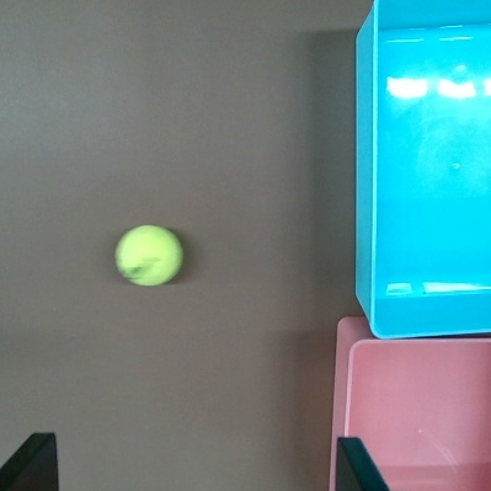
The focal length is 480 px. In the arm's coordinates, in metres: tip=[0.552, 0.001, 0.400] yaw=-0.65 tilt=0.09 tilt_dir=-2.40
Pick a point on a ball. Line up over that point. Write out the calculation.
Ball: at (149, 255)
Where the gripper would land: (224, 254)
Offset right in the picture ≈ -0.077 m
Offset up in the picture ≈ 0.010 m
Picture right, in the arm's axes = (cos(yaw), sin(yaw)) = (cos(-0.65), sin(-0.65)) = (0.796, -0.605)
Picture up, in the arm's axes = (-sin(yaw), cos(yaw)) = (0.605, 0.796)
Move = offset right * picture right + offset up * picture up = -0.077 * (0.796, -0.605) + 0.010 * (0.605, 0.796) = (-0.055, 0.055) m
Target = tip + move = (0.552, 0.001) + (-0.055, 0.055) = (0.497, 0.056) m
Distance to move = sqrt((-0.055)^2 + 0.055^2) = 0.078 m
Already lined up (within 0.02 m)? 0.078 >= 0.02, so no
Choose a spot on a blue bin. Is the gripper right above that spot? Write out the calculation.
Blue bin: at (366, 161)
Where the gripper would land: (224, 254)
Offset right in the picture ≈ 0.142 m
Offset up in the picture ≈ 0.102 m
Picture right, in the arm's axes = (cos(yaw), sin(yaw)) = (cos(-0.65), sin(-0.65)) = (0.796, -0.605)
Picture up, in the arm's axes = (-sin(yaw), cos(yaw)) = (0.605, 0.796)
Move = offset right * picture right + offset up * picture up = 0.142 * (0.796, -0.605) + 0.102 * (0.605, 0.796) = (0.175, -0.005) m
Target = tip + move = (0.552, 0.001) + (0.175, -0.005) = (0.727, -0.004) m
Distance to move = sqrt(0.175^2 + (-0.005)^2) = 0.175 m
Lined up (within 0.02 m)? 0.175 >= 0.02, so no
